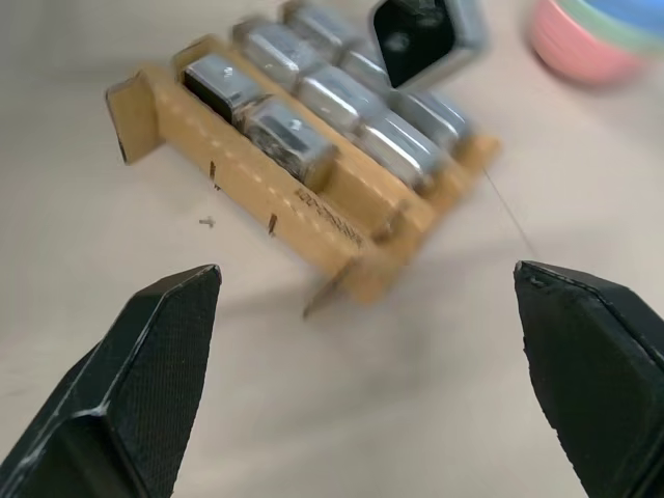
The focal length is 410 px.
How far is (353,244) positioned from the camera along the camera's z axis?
0.209m

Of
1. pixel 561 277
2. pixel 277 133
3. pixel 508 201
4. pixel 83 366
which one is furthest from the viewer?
pixel 508 201

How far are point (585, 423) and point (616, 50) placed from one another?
1.250ft

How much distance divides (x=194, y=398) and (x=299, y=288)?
0.490 ft

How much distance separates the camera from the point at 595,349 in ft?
0.223

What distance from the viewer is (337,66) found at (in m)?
0.267

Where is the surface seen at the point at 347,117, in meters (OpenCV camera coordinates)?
(0.012, -0.073, 0.230)

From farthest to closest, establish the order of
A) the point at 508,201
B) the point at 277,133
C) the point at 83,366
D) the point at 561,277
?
the point at 508,201
the point at 277,133
the point at 561,277
the point at 83,366

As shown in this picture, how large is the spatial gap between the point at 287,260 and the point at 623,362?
190mm

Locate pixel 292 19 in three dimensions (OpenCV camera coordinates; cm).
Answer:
(-2.3, -15.2, 27.1)

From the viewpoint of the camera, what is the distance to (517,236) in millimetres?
290

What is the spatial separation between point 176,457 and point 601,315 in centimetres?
7.8

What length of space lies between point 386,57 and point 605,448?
173 mm

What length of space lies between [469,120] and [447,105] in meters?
0.018

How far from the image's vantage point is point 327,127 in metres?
0.234

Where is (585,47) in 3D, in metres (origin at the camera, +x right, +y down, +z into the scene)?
(0.221, -0.172, 0.346)

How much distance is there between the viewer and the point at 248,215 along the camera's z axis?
24.7 cm

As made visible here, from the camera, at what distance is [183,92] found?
8.78 inches

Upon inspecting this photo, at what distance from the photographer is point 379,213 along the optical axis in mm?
230

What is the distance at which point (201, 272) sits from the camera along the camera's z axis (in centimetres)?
9.1

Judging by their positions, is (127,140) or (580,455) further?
(127,140)

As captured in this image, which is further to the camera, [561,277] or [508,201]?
[508,201]

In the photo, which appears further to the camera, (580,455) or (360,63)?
(360,63)
